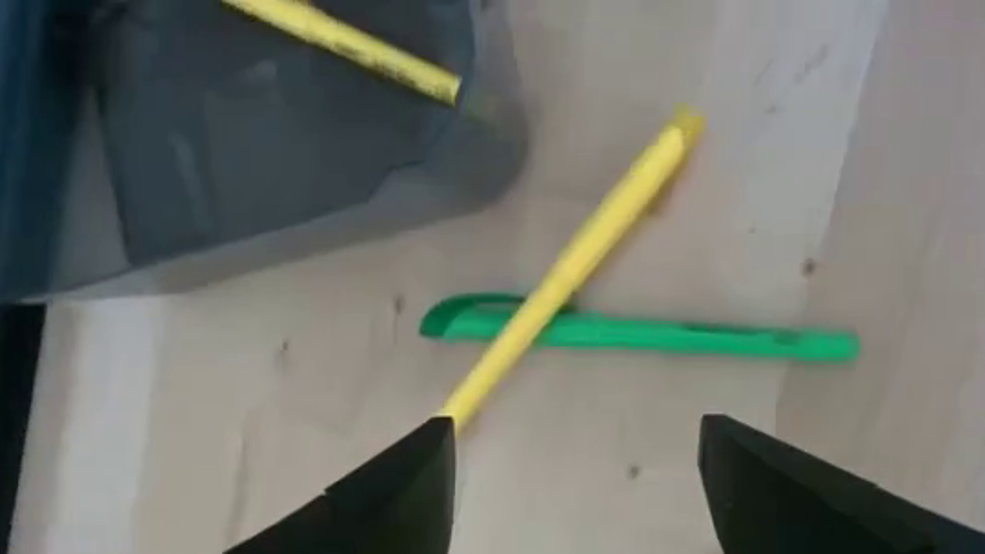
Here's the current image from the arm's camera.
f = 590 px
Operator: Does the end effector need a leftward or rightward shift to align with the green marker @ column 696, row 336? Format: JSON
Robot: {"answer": "right"}
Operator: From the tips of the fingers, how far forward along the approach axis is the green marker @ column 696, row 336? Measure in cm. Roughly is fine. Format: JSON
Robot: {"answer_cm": 8}
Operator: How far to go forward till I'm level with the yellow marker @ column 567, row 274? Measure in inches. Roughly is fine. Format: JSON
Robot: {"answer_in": 4}
